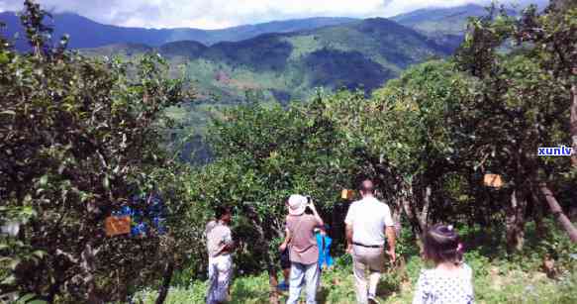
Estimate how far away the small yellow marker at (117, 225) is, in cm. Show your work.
Edges: (104, 225), (131, 225)
Physical span across the line of sight ≈ 36.0 cm
Span in the image = 131 − 104 = 27 px
Focal length ≈ 400 px
Depth = focal length × physical span / span in the image = 400 × 36.0 / 27 = 533.3 cm
